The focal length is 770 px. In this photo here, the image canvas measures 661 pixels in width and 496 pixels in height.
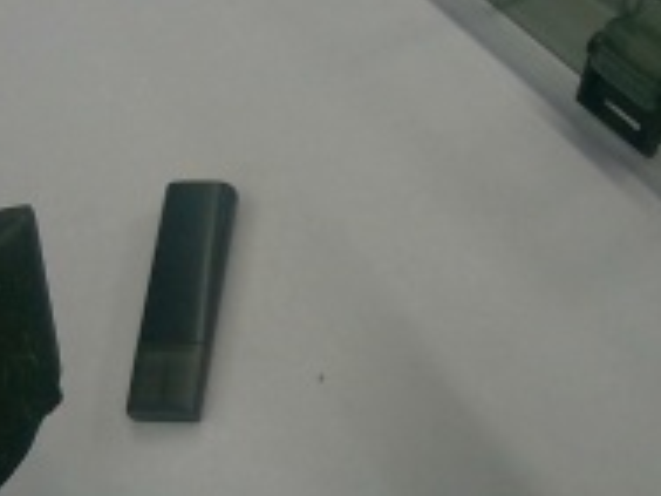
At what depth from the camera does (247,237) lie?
196 millimetres

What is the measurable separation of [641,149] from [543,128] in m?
0.03

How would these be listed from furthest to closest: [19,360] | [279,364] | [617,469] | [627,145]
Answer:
1. [627,145]
2. [279,364]
3. [617,469]
4. [19,360]

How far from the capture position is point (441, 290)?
182 millimetres

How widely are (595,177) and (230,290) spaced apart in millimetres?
98

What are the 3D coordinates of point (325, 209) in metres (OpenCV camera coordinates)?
(-0.001, -0.010, 0.199)

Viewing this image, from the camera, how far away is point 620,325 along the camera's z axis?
0.17 m

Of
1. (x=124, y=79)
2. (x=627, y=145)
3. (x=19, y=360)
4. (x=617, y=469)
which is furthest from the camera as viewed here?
(x=124, y=79)

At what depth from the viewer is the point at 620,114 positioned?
193 millimetres

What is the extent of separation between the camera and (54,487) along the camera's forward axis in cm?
16.7

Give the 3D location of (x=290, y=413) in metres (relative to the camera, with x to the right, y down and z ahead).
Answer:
(-0.009, 0.037, 0.170)

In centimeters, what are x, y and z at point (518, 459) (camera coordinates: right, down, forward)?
(4.0, 4.5, 16.0)

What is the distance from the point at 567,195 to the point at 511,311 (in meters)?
0.04

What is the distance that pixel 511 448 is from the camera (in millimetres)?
161

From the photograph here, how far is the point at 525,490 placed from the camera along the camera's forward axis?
0.512ft

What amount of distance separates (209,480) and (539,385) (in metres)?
0.07

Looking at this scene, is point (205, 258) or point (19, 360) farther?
point (205, 258)

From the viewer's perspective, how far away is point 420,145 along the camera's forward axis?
0.679 ft

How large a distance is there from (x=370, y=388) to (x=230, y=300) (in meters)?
0.04

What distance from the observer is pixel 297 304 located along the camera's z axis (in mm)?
185

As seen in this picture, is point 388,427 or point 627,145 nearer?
point 388,427

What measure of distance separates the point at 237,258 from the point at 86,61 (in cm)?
9.0

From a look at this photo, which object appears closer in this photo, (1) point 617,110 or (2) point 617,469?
(2) point 617,469
